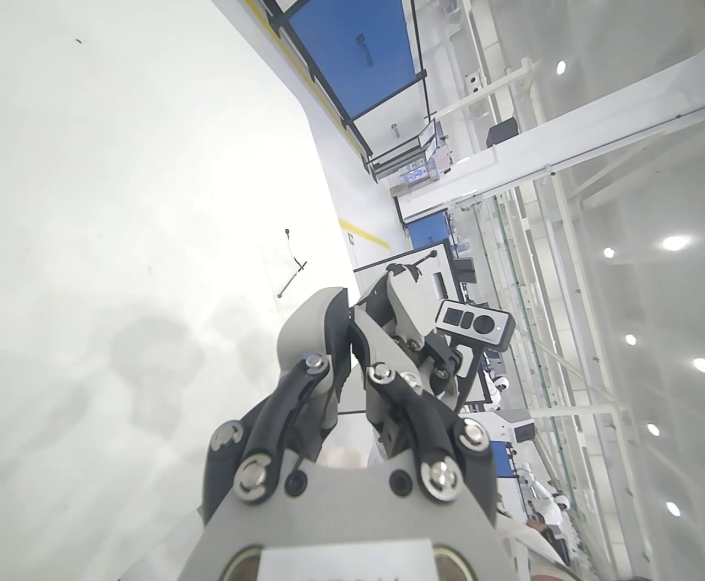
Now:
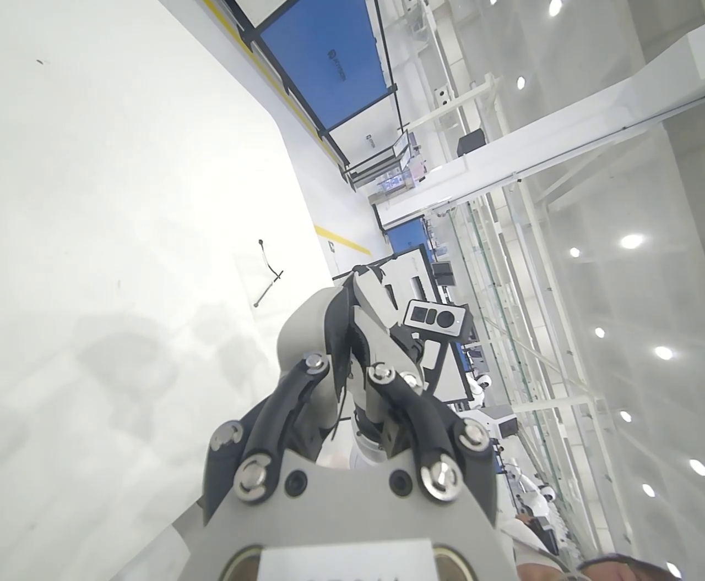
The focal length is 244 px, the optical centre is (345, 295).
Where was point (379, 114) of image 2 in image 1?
[406, 101]
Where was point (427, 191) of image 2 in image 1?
[452, 183]
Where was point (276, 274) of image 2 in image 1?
[300, 264]
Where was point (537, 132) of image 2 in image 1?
[577, 121]
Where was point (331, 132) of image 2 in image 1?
[356, 121]
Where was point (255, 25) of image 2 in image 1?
[284, 10]
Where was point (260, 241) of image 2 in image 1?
[286, 230]
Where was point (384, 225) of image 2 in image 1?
[405, 219]
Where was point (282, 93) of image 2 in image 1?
[308, 81]
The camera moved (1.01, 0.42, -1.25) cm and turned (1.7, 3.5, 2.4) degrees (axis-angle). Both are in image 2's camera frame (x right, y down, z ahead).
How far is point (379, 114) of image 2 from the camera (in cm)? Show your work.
Same point in image 1: (406, 101)
Lens distortion: small
With the camera's turn undone = (406, 101) rotated by (-1.7, -3.5, -2.4) degrees = (382, 113)
Shift in x = 382 - 379 = 3 px, too small to triangulate
Estimated depth: about 217.4 cm
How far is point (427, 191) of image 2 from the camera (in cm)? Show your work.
Same point in image 1: (452, 183)
Lens distortion: small
With the camera's turn undone = (452, 183) rotated by (-1.7, -3.5, -2.4) degrees = (429, 190)
Shift in x = 429 - 427 = 2 px, too small to triangulate
Estimated depth: about 309.7 cm
